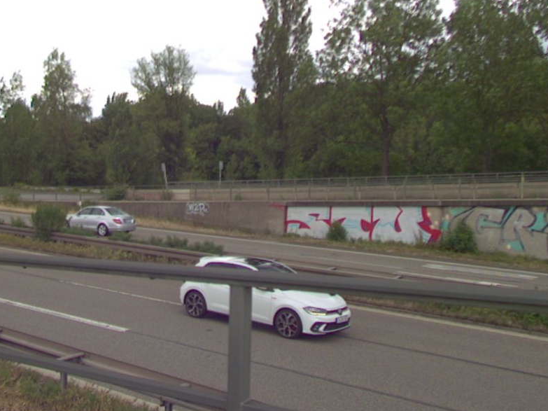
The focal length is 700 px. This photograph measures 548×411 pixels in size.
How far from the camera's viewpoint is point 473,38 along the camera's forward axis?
42.7 metres

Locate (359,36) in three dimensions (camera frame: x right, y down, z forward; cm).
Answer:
(541, -1082, 4750)

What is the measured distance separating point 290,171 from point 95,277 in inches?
1510

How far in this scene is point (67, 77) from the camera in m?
66.2

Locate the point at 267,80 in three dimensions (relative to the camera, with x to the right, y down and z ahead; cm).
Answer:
(-64, -932, 5452)

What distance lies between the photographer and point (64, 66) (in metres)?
70.7

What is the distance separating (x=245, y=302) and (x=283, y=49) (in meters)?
38.2

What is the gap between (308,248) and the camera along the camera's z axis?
115 feet

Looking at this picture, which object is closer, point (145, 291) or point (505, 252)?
point (145, 291)

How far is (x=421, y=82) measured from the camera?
41.7 metres

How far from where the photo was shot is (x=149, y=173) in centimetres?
6998

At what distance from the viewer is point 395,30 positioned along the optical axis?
4173cm

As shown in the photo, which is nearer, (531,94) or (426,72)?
(531,94)

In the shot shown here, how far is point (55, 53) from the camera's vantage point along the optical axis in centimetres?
7057

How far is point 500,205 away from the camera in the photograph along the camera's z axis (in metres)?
33.1

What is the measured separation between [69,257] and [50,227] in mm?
1990

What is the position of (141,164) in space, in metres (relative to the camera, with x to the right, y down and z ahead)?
(-13.54, -4.06, 70.03)

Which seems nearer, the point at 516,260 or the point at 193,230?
the point at 516,260

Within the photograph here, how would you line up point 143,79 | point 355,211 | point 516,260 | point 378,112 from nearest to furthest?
point 516,260 < point 355,211 < point 378,112 < point 143,79

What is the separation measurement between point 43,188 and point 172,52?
75.5 ft

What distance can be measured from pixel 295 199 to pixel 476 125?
13188 millimetres

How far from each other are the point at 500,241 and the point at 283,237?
34.7ft

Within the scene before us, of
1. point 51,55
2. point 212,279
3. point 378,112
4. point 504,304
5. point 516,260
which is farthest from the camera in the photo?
point 51,55
